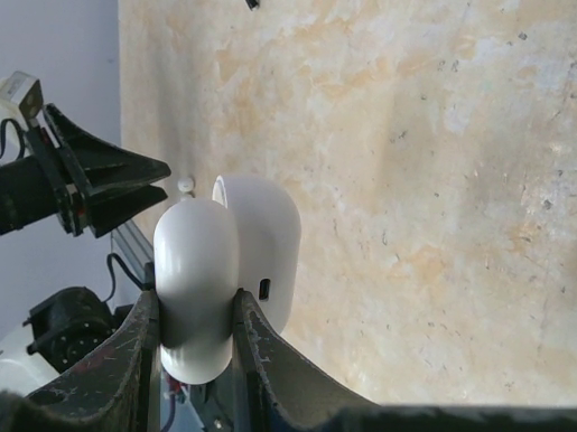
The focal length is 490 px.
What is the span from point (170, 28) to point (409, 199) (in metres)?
0.34

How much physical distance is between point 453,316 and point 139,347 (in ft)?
0.55

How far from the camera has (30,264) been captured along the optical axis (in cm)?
72.3

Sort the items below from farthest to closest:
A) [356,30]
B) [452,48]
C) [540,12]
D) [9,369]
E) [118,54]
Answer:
[118,54] > [9,369] > [356,30] > [452,48] > [540,12]

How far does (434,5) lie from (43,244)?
2.269ft

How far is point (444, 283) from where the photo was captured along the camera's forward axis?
0.753 feet

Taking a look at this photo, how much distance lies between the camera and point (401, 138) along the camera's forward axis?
24.1 cm

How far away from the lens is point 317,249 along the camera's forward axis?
30.6cm

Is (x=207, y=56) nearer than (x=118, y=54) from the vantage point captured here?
Yes

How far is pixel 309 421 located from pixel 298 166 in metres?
0.26

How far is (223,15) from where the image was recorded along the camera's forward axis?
14.78 inches

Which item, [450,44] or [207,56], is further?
[207,56]

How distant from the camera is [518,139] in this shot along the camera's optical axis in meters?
0.19

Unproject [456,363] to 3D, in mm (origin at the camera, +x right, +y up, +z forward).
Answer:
(74, -66, 228)

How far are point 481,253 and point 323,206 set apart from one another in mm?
106

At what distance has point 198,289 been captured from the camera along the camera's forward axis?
0.13 meters

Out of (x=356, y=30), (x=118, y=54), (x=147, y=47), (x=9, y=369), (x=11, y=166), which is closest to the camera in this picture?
(x=356, y=30)

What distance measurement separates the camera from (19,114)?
401mm

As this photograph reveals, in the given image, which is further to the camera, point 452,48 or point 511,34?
point 452,48

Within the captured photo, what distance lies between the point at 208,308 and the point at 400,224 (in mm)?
141

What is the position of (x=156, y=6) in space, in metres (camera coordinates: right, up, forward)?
(-0.138, 0.219, 0.495)

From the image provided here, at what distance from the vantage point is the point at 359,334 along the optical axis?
28.3 cm

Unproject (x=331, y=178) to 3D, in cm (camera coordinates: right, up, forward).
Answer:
(2.3, 2.1, 28.8)
